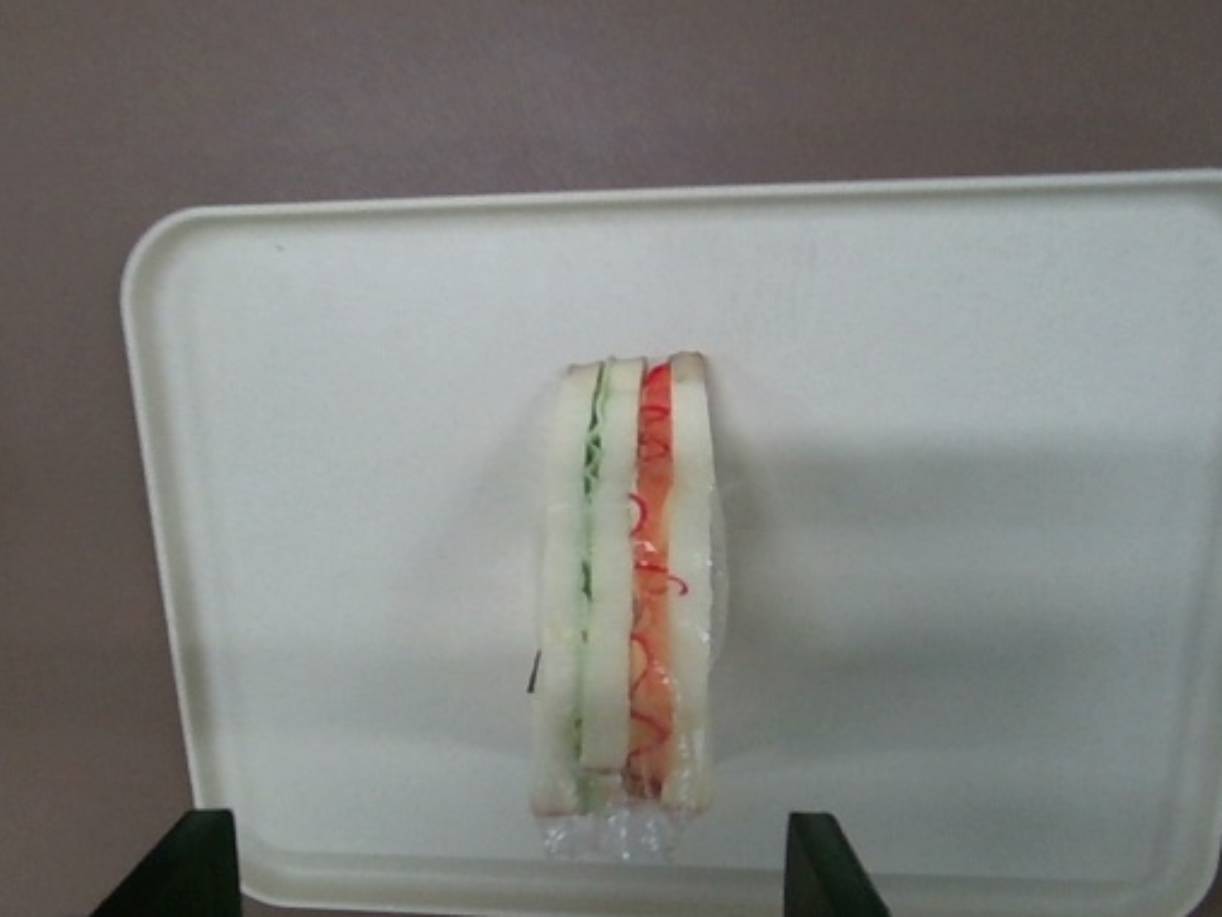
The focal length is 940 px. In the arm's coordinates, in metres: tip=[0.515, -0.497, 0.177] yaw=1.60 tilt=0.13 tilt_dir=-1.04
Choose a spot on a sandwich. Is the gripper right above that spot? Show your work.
Sandwich: pixel (626, 610)
Spot straight below the gripper: (581, 637)
Error right in the image ≈ 0.012 m
Error up in the image ≈ 0.007 m
Image right, in the arm's axes = (cos(yaw), sin(yaw)) = (cos(1.60), sin(1.60)) = (-0.029, 1.000)
Image up, in the arm's axes = (-sin(yaw), cos(yaw)) = (-1.000, -0.029)
Move = error right * image right + error up * image up = 0.012 * (-0.029, 1.000) + 0.007 * (-1.000, -0.029) = (-0.007, 0.012) m
New position = tip + move = (0.515, -0.497) + (-0.007, 0.012) = (0.508, -0.485) m
Distance to move = sqrt((-0.007)^2 + 0.012^2) = 0.014 m
Lined up (within 0.02 m)? 0.014 < 0.02, so yes
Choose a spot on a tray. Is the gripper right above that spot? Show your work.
Tray: pixel (1016, 537)
Spot straight below the gripper: (581, 637)
Error right in the image ≈ 0.139 m
Error up in the image ≈ 0.011 m
Image right, in the arm's axes = (cos(yaw), sin(yaw)) = (cos(1.60), sin(1.60)) = (-0.029, 1.000)
Image up, in the arm's axes = (-sin(yaw), cos(yaw)) = (-1.000, -0.029)
Move = error right * image right + error up * image up = 0.139 * (-0.029, 1.000) + 0.011 * (-1.000, -0.029) = (-0.015, 0.139) m
New position = tip + move = (0.515, -0.497) + (-0.015, 0.139) = (0.500, -0.358) m
Distance to move = sqrt((-0.015)^2 + 0.139^2) = 0.140 m
Lined up (within 0.02 m)? 0.140 >= 0.02, so no
